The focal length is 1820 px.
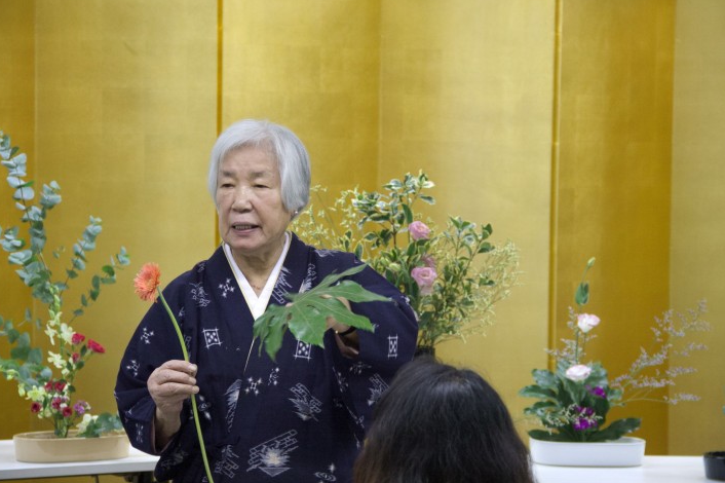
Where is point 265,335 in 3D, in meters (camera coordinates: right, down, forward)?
(-0.12, 0.11, 2.23)

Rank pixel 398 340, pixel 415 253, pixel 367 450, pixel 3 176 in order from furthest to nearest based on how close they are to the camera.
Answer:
pixel 3 176 → pixel 415 253 → pixel 398 340 → pixel 367 450

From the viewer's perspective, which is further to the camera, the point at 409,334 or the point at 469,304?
the point at 469,304

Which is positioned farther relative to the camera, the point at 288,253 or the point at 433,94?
the point at 433,94

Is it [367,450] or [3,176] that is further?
[3,176]

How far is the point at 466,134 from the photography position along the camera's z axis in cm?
715

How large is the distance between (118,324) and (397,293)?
12.2 ft

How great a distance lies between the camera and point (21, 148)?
22.2 feet

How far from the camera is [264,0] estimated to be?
700cm

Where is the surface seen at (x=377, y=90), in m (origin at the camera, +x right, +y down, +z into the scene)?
(0.06, -0.60, 7.30)

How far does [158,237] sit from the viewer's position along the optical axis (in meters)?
6.93

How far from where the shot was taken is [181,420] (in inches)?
125

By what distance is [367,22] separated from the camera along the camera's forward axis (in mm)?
7238

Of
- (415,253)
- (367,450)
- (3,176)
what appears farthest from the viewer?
(3,176)

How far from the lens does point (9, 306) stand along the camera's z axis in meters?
6.72

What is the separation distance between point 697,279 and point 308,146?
5.29 feet

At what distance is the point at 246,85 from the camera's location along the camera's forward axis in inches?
274

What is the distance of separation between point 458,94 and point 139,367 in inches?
161

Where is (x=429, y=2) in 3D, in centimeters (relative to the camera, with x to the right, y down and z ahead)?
(27, -94, 720)

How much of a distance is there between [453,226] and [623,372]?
7.22ft

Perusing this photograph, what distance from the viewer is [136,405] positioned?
10.4 feet

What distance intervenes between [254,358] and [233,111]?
3871 millimetres

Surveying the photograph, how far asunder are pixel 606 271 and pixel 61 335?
8.58ft
